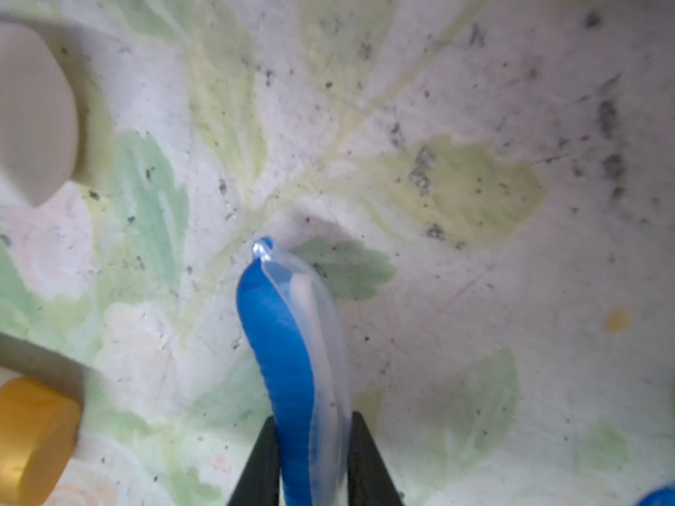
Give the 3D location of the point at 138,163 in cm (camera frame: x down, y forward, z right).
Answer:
(-2.5, 7.9, -5.9)

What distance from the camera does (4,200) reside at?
0.063 m

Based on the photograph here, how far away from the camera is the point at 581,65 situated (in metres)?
0.083

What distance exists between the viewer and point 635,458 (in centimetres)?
11.2

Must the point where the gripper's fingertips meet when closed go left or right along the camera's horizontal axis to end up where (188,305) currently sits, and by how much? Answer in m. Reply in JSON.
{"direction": "left", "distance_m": 0.041}

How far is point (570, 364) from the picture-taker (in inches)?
4.02

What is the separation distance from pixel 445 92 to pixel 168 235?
0.292 feet

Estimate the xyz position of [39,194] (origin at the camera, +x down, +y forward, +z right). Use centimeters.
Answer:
(-1.5, 6.9, -8.0)

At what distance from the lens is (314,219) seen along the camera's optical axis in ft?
0.282

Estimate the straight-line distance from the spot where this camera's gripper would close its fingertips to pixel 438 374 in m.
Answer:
0.046

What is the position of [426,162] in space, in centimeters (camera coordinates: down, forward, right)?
(-2.4, 8.5, 2.5)

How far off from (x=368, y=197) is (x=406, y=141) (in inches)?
0.70

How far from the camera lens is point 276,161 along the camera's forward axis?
3.22 inches

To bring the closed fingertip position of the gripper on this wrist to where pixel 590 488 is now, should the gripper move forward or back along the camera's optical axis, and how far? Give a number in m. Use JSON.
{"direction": "forward", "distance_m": 0.021}

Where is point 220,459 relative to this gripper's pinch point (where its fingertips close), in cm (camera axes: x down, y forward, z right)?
(1.9, 0.8, -3.6)

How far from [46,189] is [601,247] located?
16.1 centimetres

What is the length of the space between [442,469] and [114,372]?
124 mm

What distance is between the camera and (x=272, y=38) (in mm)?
76

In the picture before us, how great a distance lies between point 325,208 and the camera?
8.5 centimetres

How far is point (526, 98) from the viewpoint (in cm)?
8.4

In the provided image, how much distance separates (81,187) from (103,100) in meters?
0.025

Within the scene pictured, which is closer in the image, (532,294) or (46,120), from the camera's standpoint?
(46,120)
